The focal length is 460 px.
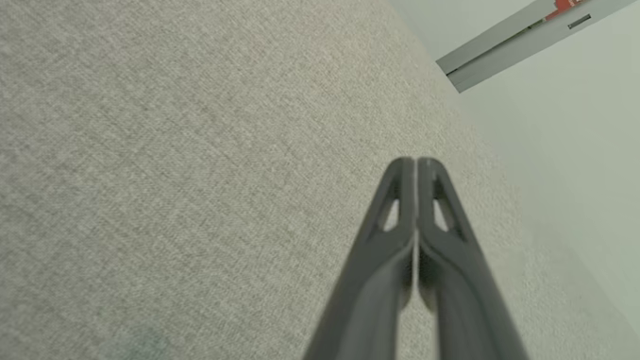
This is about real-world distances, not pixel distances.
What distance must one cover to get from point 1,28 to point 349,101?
0.558 ft

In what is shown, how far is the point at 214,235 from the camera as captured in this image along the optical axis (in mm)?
190

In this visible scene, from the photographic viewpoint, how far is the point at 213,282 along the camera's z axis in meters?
0.18

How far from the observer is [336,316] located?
66 millimetres

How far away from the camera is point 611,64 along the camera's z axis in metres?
0.66

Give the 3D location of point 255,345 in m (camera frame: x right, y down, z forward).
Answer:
(-0.024, 0.063, 0.186)

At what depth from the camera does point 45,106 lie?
0.542ft

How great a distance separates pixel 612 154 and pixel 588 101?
12.6cm

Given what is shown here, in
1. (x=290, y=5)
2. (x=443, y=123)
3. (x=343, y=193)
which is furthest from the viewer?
(x=443, y=123)

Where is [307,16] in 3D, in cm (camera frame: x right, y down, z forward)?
(-0.8, -10.3, 28.7)

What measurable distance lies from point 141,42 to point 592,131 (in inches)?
30.62

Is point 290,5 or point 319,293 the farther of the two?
point 290,5

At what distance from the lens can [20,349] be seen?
0.14 m

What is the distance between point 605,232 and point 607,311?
43.3cm

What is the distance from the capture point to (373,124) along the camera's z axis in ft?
0.96

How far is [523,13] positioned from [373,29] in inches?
17.25

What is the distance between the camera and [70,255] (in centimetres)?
15.7

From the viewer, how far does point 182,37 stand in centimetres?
21.3

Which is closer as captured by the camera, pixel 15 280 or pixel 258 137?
pixel 15 280

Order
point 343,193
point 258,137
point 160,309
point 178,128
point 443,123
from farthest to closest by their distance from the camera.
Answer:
1. point 443,123
2. point 343,193
3. point 258,137
4. point 178,128
5. point 160,309

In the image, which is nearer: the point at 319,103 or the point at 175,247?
the point at 175,247

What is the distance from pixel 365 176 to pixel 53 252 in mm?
155

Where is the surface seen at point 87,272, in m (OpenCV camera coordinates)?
(-0.071, 0.028, 0.158)
